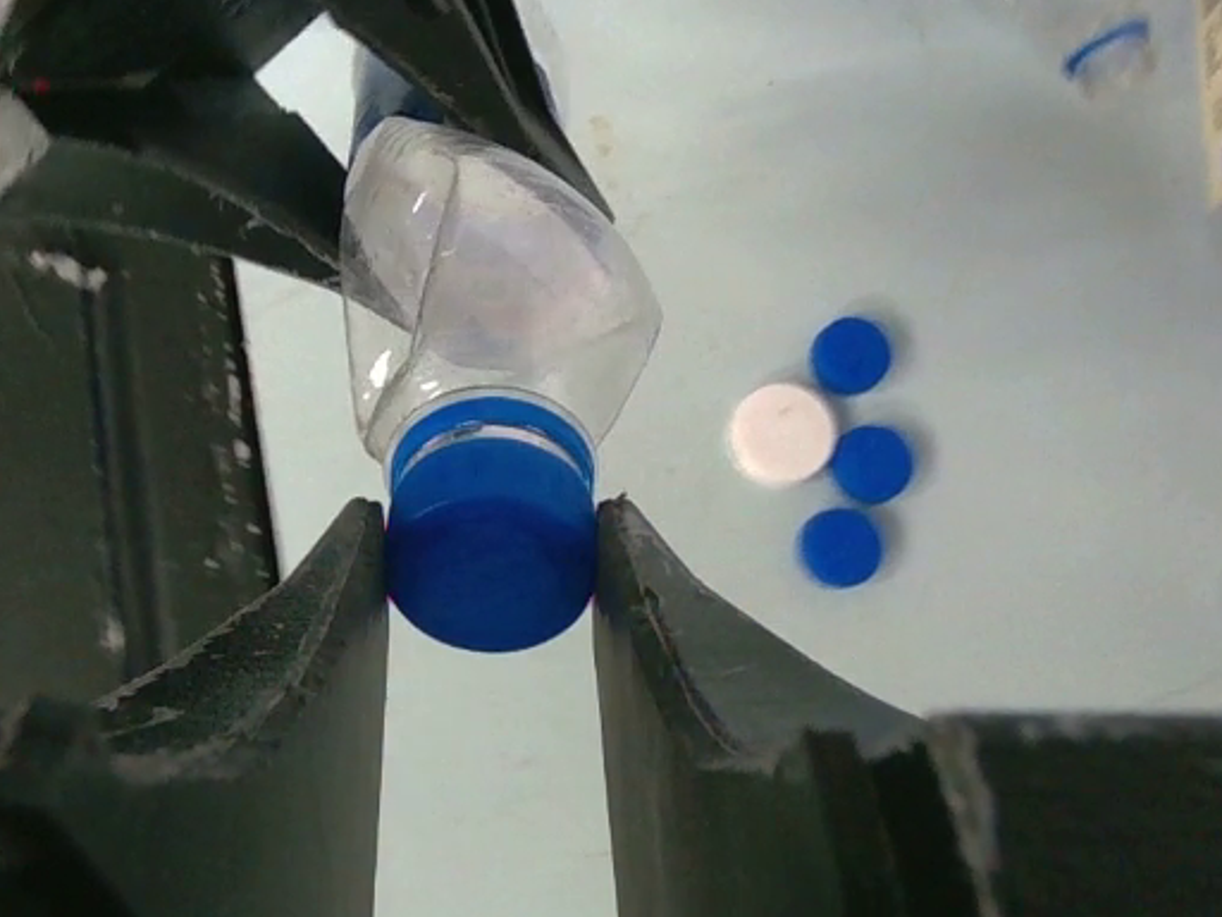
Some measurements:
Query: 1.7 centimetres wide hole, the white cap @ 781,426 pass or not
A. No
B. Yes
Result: A. No
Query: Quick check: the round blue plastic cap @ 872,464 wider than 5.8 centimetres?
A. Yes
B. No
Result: B. No
